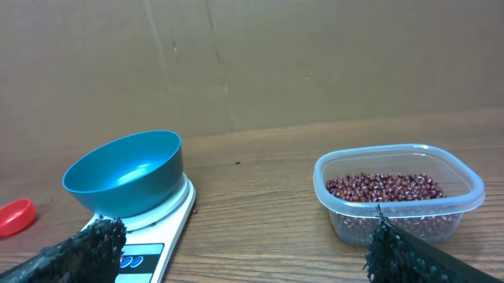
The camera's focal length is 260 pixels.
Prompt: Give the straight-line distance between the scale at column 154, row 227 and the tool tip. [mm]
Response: approximately 291 millimeters

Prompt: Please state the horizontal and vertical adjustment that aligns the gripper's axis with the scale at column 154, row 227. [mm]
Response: left 129 millimeters / down 178 millimeters

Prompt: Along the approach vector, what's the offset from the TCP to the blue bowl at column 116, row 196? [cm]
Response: approximately 17.9 centimeters

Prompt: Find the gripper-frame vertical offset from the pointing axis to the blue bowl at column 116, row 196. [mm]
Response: down 119 millimeters

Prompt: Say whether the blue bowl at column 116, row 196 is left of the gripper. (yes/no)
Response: yes

